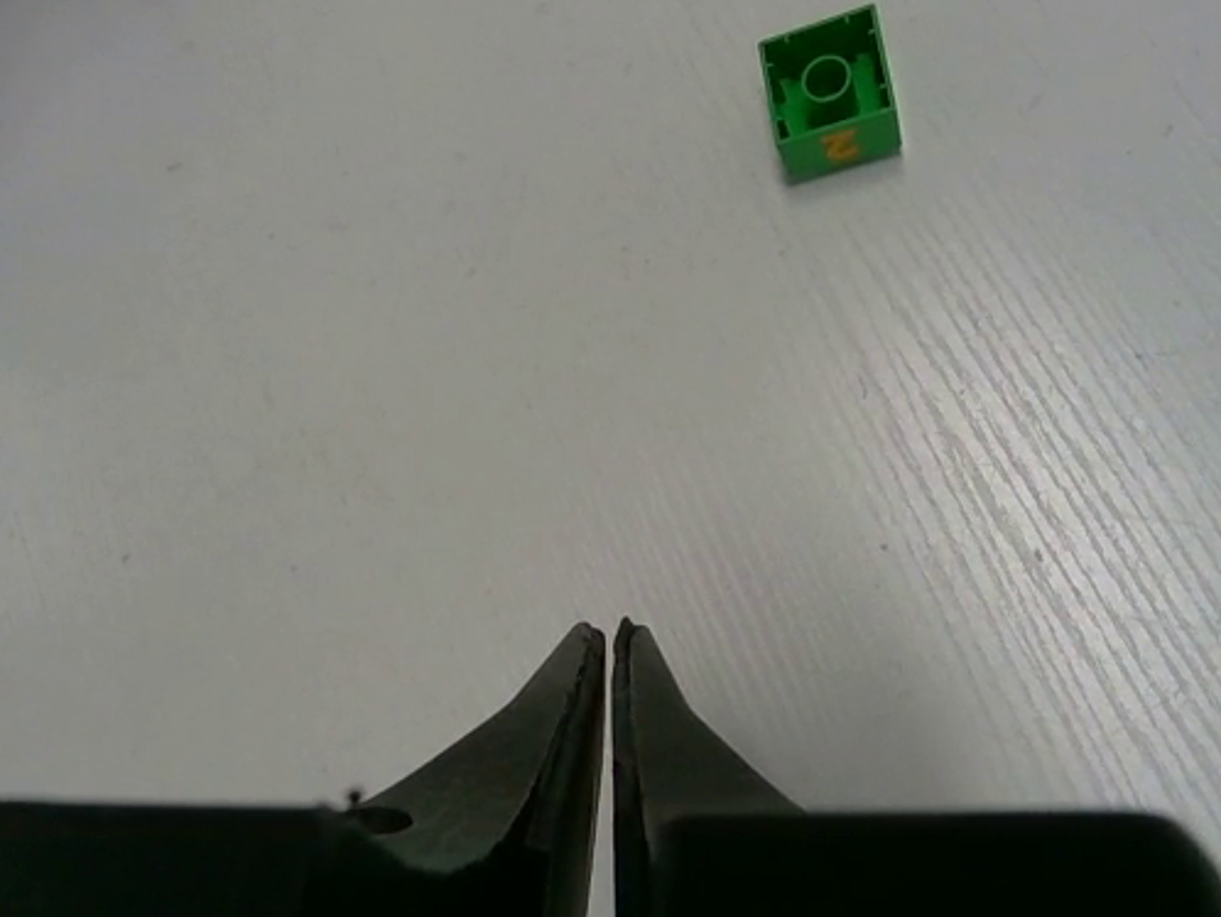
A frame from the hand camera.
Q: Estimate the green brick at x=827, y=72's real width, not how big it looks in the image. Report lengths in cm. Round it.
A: 3
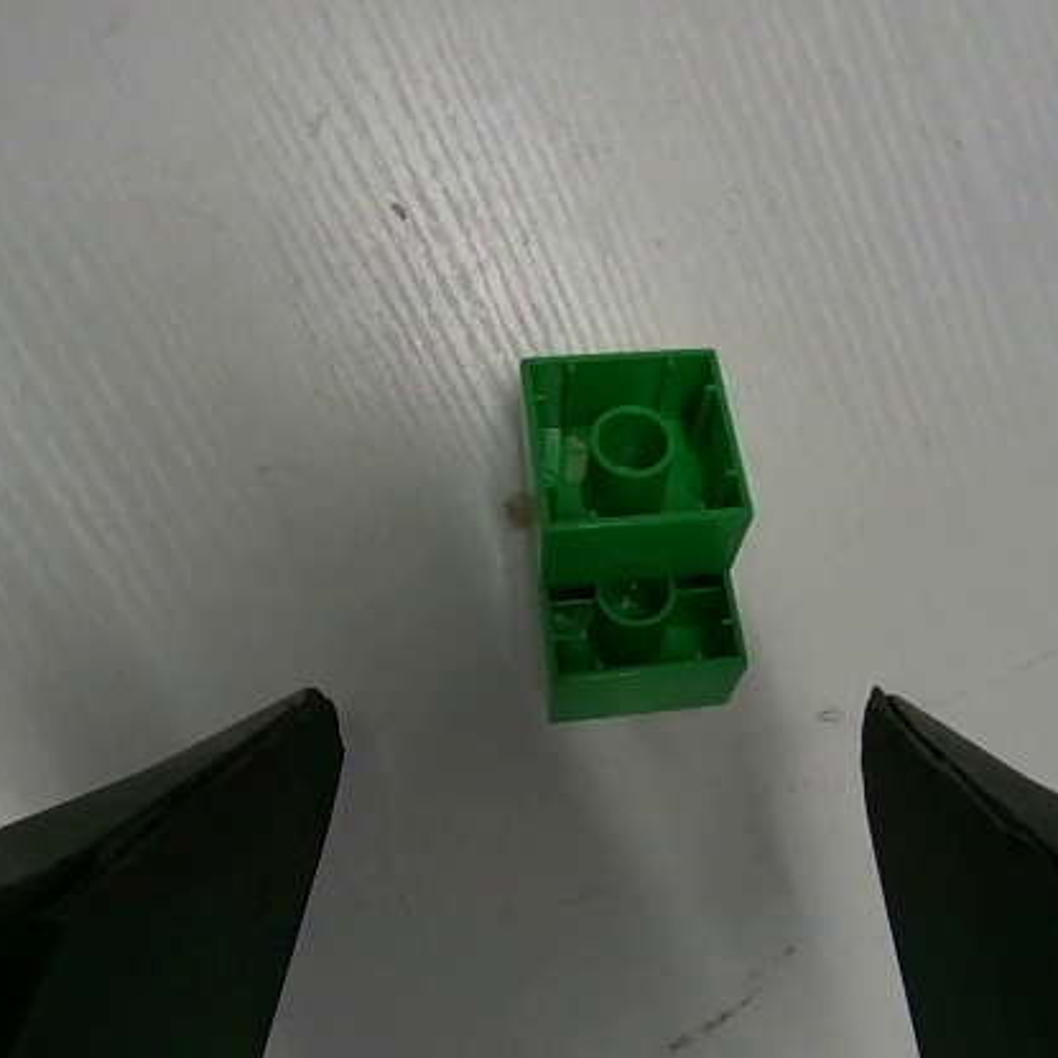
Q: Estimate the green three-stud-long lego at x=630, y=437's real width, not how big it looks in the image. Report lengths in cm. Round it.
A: 3
